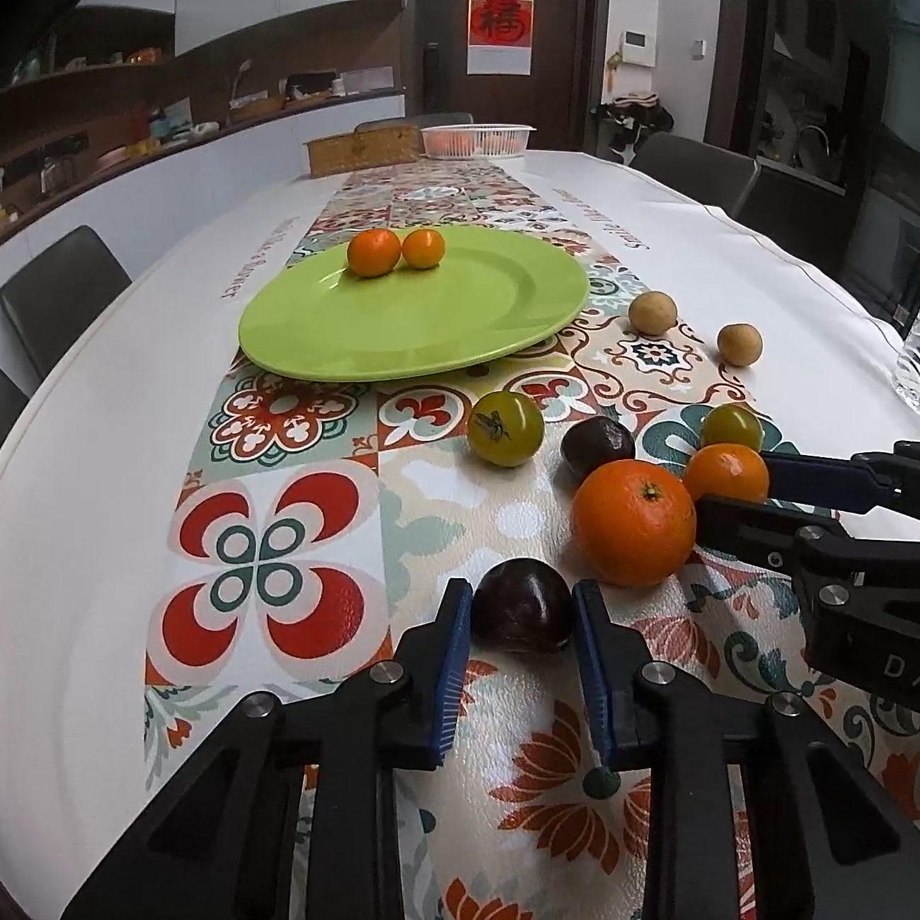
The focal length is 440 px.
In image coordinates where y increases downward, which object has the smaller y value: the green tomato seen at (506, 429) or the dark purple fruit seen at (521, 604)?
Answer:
The green tomato
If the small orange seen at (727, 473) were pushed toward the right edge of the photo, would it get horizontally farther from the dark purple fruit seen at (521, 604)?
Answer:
Yes
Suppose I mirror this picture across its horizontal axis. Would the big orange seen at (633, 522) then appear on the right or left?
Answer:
Right
